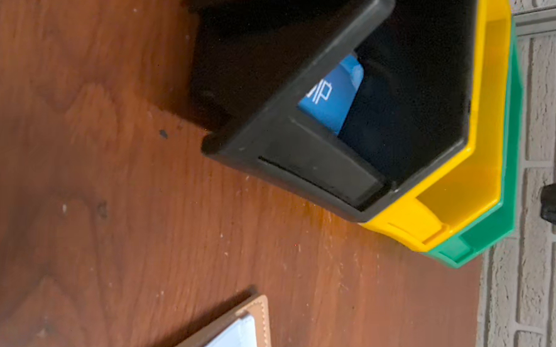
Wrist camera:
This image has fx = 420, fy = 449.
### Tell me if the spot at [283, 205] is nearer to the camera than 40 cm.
Yes.

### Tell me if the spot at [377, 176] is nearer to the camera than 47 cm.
Yes.

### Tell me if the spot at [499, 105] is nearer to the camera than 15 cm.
No.

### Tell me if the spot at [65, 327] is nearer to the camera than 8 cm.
No.

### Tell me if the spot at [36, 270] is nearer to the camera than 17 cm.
Yes.

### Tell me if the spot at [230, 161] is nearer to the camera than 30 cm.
Yes.

